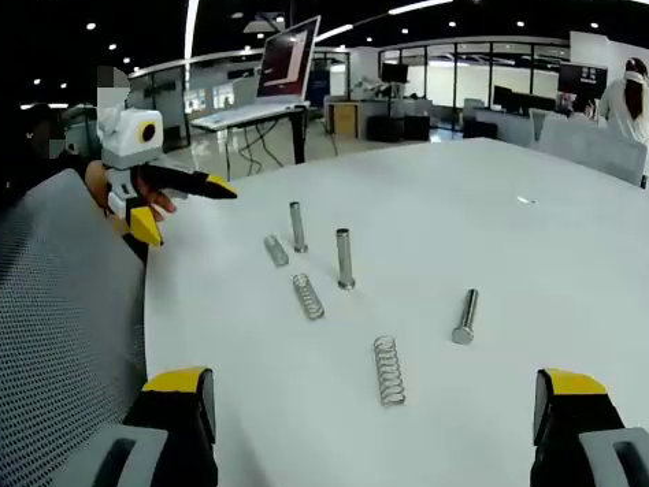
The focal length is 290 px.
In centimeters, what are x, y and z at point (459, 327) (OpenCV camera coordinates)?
(10.2, 6.5, 19.8)

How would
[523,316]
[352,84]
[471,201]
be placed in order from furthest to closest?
[352,84]
[471,201]
[523,316]

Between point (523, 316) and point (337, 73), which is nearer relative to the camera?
point (523, 316)

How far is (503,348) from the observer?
0.179 metres

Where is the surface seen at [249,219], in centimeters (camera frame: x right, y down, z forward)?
(-11.7, -3.7, 44.1)

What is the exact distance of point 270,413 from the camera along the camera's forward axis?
0.161 m

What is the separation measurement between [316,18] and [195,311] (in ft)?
2.437

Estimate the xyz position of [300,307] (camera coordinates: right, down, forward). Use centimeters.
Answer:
(-2.2, 5.6, 25.4)

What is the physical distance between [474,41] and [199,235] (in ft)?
19.763

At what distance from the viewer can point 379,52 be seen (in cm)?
508.2

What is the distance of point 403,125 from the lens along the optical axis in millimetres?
4580

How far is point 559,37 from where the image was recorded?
265.9 centimetres

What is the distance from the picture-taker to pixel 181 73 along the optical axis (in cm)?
456.5

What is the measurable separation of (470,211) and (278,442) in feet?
1.310

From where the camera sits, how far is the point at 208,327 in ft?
0.779

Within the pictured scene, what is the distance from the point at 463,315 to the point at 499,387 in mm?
71

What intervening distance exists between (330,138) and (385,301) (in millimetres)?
4583

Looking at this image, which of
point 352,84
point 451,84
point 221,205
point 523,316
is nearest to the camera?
point 523,316

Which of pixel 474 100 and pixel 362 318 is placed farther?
pixel 474 100

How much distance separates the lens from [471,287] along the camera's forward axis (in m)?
0.247

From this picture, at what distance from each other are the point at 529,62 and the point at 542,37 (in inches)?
23.70

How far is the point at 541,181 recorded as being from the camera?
1.757 ft

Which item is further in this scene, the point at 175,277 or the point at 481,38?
the point at 481,38
